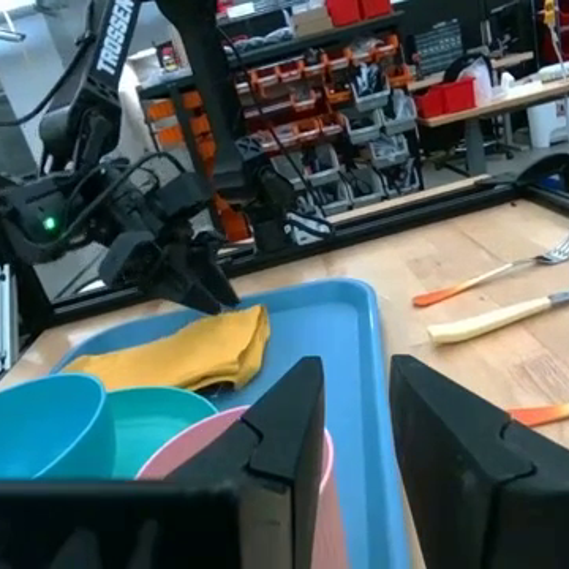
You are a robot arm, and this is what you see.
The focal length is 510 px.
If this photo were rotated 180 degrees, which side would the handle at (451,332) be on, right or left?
Left.
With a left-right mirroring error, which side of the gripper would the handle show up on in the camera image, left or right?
Left.
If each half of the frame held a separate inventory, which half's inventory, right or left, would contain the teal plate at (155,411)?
Left.
